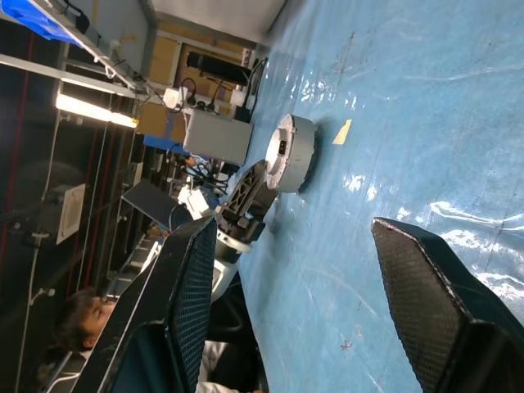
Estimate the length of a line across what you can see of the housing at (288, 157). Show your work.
Real size ≈ 8.4 cm
Edge pixels: (278, 192), (300, 117)
Apparent size = √((300 - 278)² + (192 - 117)²) = 78 px
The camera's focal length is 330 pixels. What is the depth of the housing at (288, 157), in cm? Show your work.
Distance from the camera = focal length · real size / apparent size = 330 · 8.4 / 78 = 35.5 cm
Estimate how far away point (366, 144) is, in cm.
25.8
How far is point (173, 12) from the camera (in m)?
1.036
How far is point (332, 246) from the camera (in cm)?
27.6
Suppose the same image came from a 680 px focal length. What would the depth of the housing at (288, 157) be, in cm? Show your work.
Distance from the camera = focal length · real size / apparent size = 680 · 8.4 / 78 = 73.2 cm
